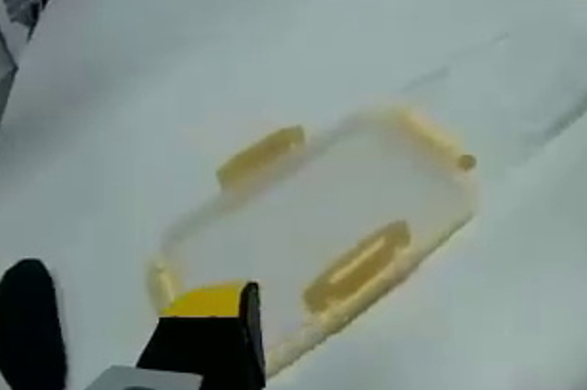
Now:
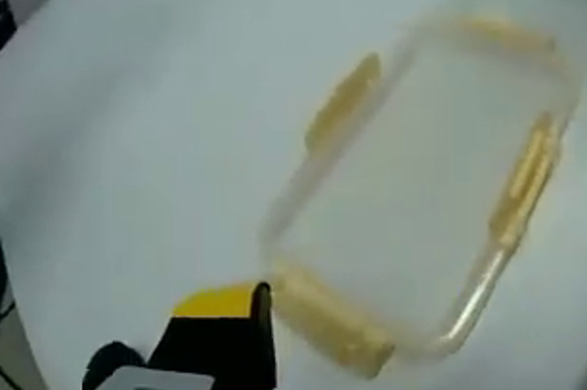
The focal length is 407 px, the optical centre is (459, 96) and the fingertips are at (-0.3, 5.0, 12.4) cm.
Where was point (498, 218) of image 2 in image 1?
[312, 295]
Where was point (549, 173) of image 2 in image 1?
[402, 277]
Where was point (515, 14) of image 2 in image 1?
[451, 125]
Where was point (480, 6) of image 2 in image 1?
[424, 109]
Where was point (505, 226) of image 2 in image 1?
[324, 306]
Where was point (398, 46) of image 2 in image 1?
[338, 123]
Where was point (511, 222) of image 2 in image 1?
[332, 305]
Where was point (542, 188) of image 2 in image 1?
[388, 287]
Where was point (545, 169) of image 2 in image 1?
[393, 273]
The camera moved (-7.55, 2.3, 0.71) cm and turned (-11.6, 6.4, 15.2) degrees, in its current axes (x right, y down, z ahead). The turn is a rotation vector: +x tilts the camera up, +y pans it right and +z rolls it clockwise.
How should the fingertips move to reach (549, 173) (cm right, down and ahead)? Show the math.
Same point in image 1: (402, 277)
Lens distortion: large, but it mostly cancels out here
Corrected for the turn = (402, 277) rotated by (11.6, -6.4, -15.2) degrees = (397, 202)
Disparity in x = 397 - 549 = -152 px
Pixels from centre = 397 - 459 = -62 px
Depth = (focal length · move right - pixels from centre · move ahead) / disparity = (407 · (-7.55) - (-62) · 0.71) / (-152) = (-3072.85 - (-44.02)) / (-152) = -3028.83 / (-152) = 19.9 cm
Right of the camera ≈ 4.5 cm
Down from the camera ≈ 3.9 cm
Offset = (right, down, depth) - fingertips = (4.5, 3.9, 19.9) - (-0.3, 5.0, 12.4) = (4.8, -1.1, 7.5) cm
Between the fingers? no
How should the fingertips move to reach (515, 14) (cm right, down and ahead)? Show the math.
Same point in image 1: (451, 125)
Lens distortion: small
Corrected for the turn = (451, 125) rotated by (11.6, -6.4, -15.2) degrees = (402, 50)
Disparity in x = 402 - 515 = -113 px
Pixels from centre = 402 - 459 = -57 px
Depth = (focal length · move right - pixels from centre · move ahead) / disparity = (407 · (-7.55) - (-57) · 0.71) / (-113) = (-3072.85 - (-40.47)) / (-113) = -3032.38 / (-113) = 26.8 cm
Right of the camera ≈ 3.8 cm
Down from the camera ≈ -5.5 cm
Offset = (right, down, depth) - fingertips = (3.8, -5.5, 26.8) - (-0.3, 5.0, 12.4) = (4.1, -10.5, 14.4) cm
Between the fingers? no
